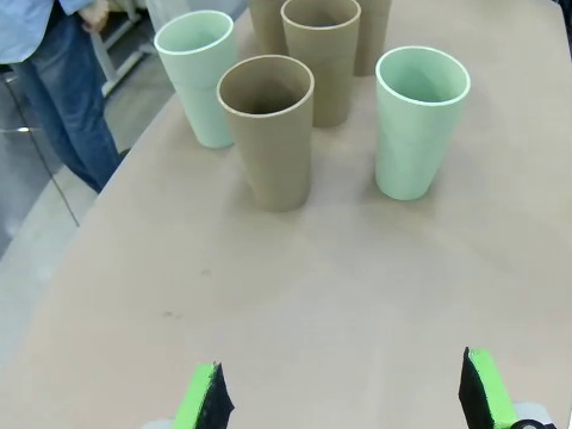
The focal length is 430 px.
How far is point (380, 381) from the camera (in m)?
0.417
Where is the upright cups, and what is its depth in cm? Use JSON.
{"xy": [266, 129], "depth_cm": 40.6}
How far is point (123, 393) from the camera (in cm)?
39.3
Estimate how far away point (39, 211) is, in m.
1.544
